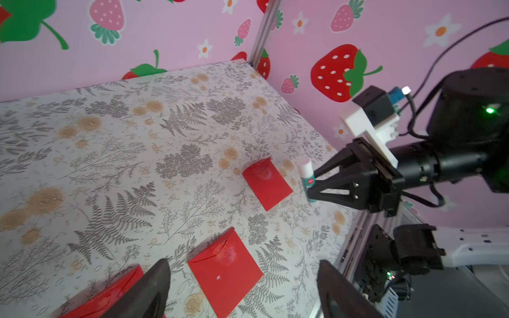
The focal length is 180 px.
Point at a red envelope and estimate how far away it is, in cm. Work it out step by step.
Pixel: (227, 272)
Endpoints: (202, 289), (252, 257)
Apparent size = √((252 - 202)² + (289 - 257)²) = 59 px
Real size ≈ 10.6 cm
Depth = focal length × real size / apparent size = 180 × 10.6 / 59 = 32.3 cm
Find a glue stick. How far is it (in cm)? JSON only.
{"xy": [305, 166], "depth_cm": 25.8}
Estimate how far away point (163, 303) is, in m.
0.09
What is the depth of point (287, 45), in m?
0.69
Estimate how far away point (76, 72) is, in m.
0.41
